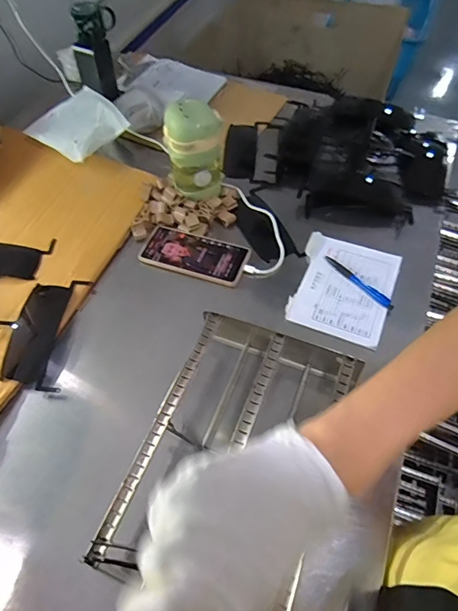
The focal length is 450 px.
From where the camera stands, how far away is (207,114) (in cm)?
67.2

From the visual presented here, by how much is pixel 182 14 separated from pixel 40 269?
62.96 inches

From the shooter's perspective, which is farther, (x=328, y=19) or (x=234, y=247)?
(x=328, y=19)

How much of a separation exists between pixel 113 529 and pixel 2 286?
1.313ft

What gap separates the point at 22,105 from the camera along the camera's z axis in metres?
1.170

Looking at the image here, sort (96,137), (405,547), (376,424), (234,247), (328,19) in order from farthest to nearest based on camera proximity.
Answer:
(328,19), (96,137), (234,247), (405,547), (376,424)

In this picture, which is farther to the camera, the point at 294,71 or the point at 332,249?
the point at 294,71

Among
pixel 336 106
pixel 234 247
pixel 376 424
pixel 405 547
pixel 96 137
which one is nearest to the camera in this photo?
pixel 376 424

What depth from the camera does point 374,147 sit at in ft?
2.692

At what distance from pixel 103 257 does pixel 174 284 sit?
0.119 m

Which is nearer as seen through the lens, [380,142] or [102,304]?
[102,304]

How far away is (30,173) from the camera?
79.9 centimetres

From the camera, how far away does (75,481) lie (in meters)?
0.520

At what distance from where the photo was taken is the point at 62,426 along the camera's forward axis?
0.561 meters

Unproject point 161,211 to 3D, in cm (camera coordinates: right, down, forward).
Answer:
(-11.1, -15.5, 74.2)

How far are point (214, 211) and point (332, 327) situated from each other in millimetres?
280

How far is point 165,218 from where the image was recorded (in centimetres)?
73.3

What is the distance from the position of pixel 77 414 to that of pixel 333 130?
678 millimetres

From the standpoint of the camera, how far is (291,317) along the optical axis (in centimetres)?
62.3

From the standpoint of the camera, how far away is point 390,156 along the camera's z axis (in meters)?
0.814

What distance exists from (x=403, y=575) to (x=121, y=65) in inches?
41.69

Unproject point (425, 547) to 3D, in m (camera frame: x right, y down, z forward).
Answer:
(0.185, 0.226, 0.421)

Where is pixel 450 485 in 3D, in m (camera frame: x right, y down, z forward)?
(0.482, 0.393, 0.979)
